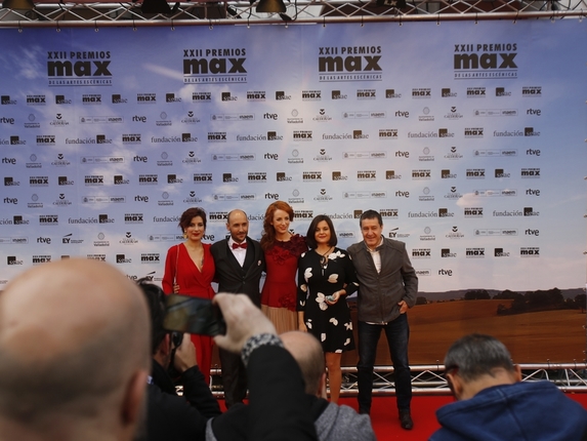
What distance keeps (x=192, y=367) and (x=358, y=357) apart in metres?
3.16

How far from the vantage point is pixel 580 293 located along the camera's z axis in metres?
4.59

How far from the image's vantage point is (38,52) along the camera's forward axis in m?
4.59

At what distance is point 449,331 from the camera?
4.59m

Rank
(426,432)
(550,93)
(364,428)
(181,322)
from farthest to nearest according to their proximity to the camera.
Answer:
(550,93), (426,432), (364,428), (181,322)

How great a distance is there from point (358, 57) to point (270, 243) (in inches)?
73.8

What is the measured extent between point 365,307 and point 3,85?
381 cm

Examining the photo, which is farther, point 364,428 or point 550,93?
point 550,93

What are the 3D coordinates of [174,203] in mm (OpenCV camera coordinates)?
(-1096, -156, 4631)

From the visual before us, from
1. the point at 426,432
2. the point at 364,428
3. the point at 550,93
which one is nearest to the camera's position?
the point at 364,428

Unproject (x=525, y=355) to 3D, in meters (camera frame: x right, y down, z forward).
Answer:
(2.10, 1.22, 4.59)

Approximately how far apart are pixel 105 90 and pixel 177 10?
994 mm

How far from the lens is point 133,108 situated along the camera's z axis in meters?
4.62

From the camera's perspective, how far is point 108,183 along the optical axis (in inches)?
182

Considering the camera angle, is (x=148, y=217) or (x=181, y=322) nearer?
(x=181, y=322)

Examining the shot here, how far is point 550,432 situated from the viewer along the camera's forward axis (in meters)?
1.27

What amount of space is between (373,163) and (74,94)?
2815mm

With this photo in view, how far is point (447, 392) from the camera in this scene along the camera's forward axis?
4501mm

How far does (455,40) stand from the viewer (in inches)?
181

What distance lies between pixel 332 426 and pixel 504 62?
4.25m

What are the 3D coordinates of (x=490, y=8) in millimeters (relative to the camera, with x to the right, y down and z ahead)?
(1836, -1975, 4716)

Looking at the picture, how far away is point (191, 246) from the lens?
4.32 meters

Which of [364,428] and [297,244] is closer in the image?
[364,428]
